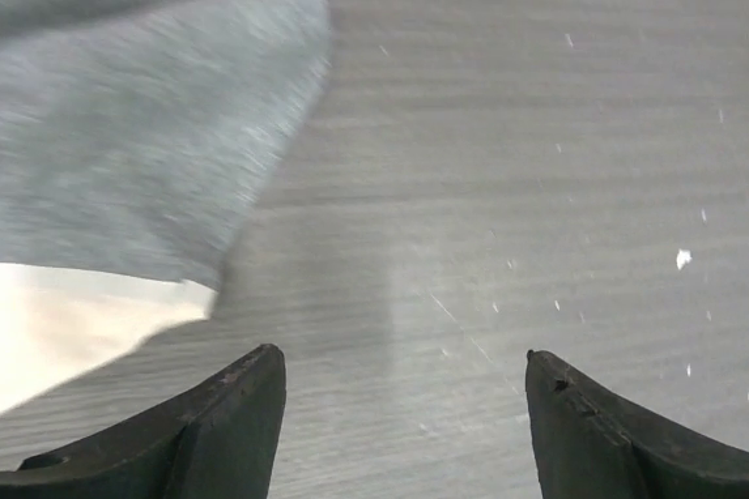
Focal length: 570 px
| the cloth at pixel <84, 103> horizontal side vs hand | Left |
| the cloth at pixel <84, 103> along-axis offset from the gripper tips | 9.5 centimeters |
